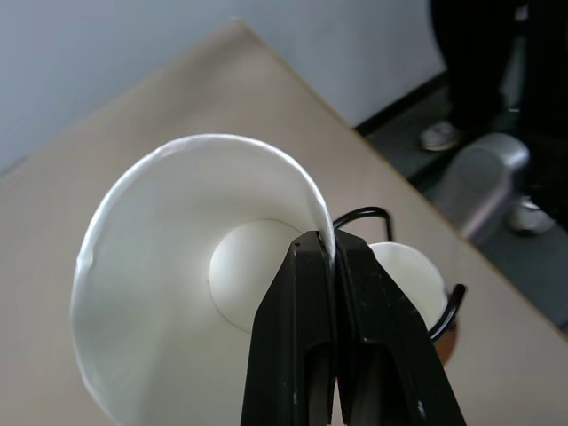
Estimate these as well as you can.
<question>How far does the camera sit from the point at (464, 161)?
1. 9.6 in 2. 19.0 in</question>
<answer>2.</answer>
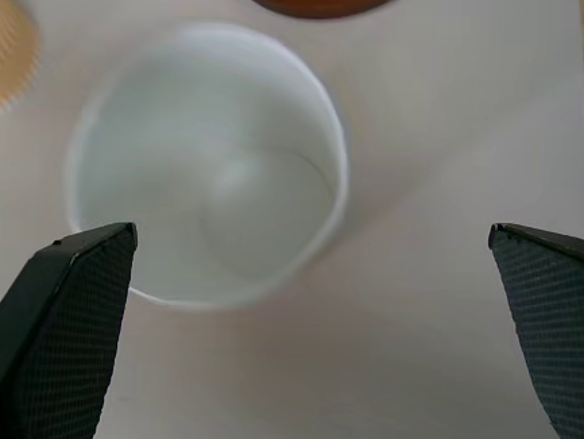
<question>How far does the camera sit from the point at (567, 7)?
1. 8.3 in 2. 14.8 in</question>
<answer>1.</answer>
